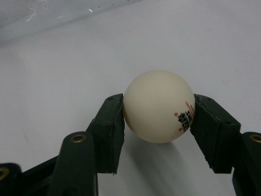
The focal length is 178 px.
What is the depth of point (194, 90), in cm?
14.8
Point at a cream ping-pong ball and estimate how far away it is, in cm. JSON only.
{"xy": [158, 106], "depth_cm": 7.3}
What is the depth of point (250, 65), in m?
0.167
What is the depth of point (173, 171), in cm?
11.7
